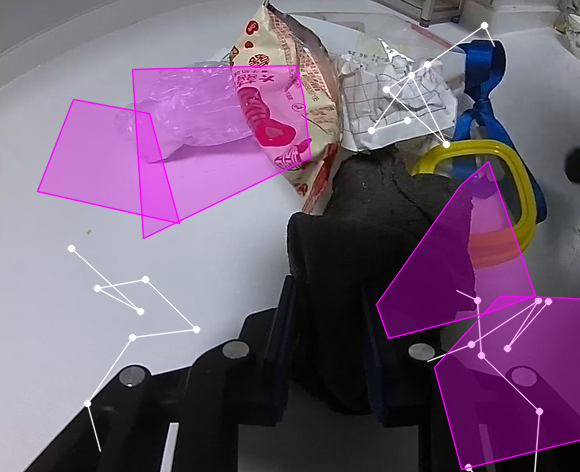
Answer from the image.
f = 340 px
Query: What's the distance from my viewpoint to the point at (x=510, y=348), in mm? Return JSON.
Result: {"answer_mm": 135}
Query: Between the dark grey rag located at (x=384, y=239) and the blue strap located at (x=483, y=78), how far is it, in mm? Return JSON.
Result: {"answer_mm": 119}
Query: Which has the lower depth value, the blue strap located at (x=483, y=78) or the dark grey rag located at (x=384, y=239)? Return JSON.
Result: {"answer": "dark grey rag"}
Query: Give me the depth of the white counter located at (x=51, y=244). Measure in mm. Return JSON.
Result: {"answer_mm": 171}
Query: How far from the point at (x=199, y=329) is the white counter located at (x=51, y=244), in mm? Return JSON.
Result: {"answer_mm": 113}
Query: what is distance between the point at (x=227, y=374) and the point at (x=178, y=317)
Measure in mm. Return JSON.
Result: {"answer_mm": 87}
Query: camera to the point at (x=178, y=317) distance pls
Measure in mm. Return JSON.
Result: {"answer_mm": 151}
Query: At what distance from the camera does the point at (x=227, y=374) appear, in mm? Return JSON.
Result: {"answer_mm": 72}
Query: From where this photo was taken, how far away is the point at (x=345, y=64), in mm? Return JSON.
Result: {"answer_mm": 132}
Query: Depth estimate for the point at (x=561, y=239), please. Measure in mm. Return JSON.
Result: {"answer_mm": 167}
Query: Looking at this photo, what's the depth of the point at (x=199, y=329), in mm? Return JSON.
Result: {"answer_mm": 148}
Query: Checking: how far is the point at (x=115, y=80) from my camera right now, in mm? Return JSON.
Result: {"answer_mm": 267}
